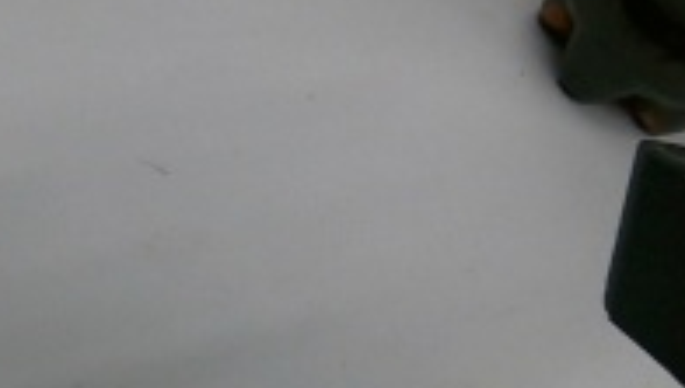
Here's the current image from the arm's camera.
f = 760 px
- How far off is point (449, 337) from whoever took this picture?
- I'd say 17.5 centimetres.
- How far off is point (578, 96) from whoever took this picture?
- I'd say 23.3 centimetres.
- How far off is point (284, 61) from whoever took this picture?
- I'd say 19.2 centimetres.
